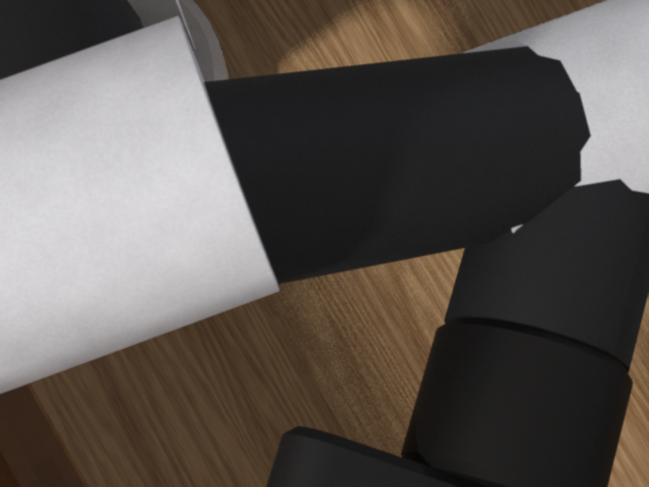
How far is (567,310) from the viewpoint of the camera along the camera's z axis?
1.179 ft

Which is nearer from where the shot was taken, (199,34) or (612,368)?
(612,368)

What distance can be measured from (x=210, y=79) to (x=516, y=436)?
0.236 m

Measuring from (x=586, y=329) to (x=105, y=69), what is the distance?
148mm

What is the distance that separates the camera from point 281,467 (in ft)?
1.160

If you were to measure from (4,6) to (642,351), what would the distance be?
0.322 meters

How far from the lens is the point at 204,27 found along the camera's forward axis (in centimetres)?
53.3

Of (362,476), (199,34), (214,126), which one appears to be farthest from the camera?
(199,34)

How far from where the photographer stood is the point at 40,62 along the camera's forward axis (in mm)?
323

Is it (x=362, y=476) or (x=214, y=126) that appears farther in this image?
(x=362, y=476)

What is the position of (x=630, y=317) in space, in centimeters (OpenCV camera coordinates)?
(8.5, 2.1, 37.0)

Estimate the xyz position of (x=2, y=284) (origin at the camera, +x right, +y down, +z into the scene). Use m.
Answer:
(-0.071, 0.009, 0.292)

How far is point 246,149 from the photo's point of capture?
1.044 ft

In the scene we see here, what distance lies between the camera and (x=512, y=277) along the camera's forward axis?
14.37 inches

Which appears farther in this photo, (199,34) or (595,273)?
(199,34)

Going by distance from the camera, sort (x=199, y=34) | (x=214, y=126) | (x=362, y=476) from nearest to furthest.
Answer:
1. (x=214, y=126)
2. (x=362, y=476)
3. (x=199, y=34)

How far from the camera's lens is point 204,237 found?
296mm

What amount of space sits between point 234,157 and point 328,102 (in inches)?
1.29

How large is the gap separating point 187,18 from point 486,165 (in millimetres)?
219

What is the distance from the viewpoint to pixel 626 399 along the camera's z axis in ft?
1.211

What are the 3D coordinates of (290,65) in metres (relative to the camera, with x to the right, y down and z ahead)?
(-0.014, -0.076, 0.566)

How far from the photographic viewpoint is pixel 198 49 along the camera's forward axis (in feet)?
1.743

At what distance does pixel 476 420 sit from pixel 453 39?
254mm
